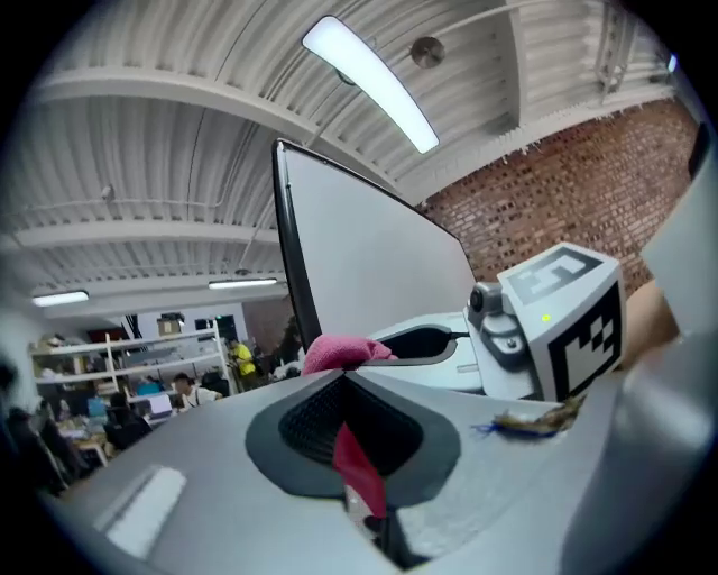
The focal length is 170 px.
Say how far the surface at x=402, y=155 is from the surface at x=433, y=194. About 0.56 m.
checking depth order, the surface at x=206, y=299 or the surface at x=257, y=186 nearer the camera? The surface at x=257, y=186.
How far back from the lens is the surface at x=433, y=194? About 1.71 m.
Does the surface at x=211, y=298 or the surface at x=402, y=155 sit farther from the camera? The surface at x=211, y=298.
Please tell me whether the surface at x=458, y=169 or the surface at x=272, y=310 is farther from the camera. The surface at x=272, y=310.
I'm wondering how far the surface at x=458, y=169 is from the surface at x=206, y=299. About 4.22 m.
